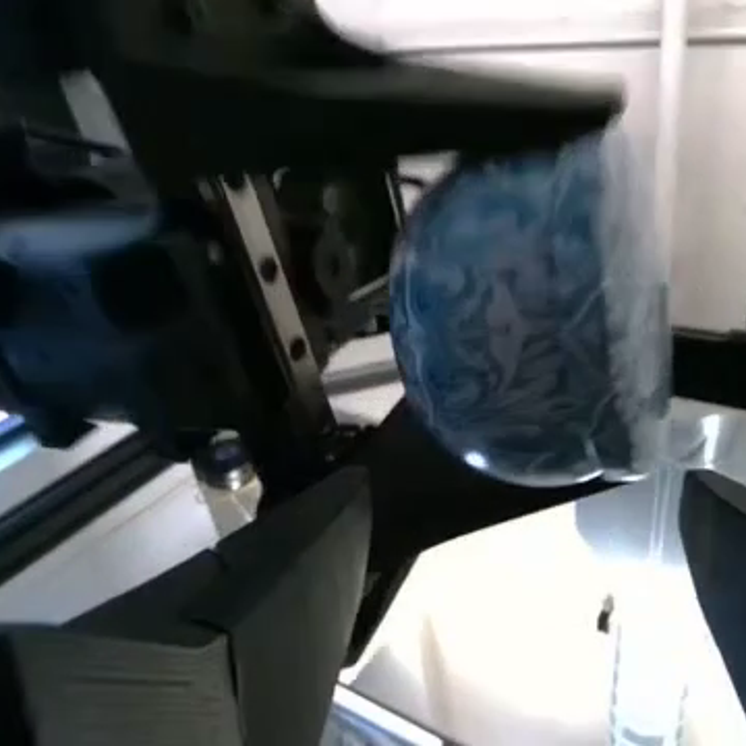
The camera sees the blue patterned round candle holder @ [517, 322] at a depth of 10.2 centimeters.
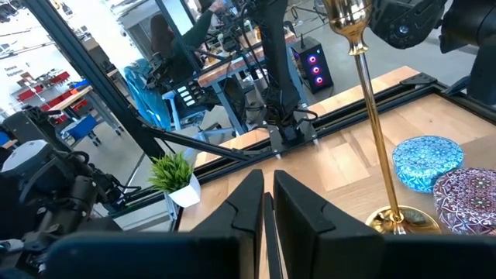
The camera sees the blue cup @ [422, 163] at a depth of 25.7 centimeters.
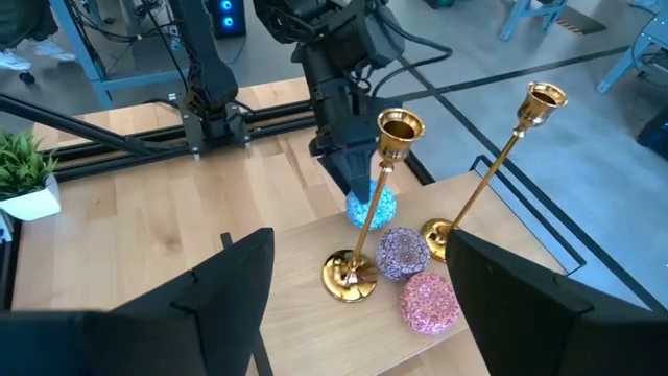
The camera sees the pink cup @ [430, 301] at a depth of 36.1 centimeters.
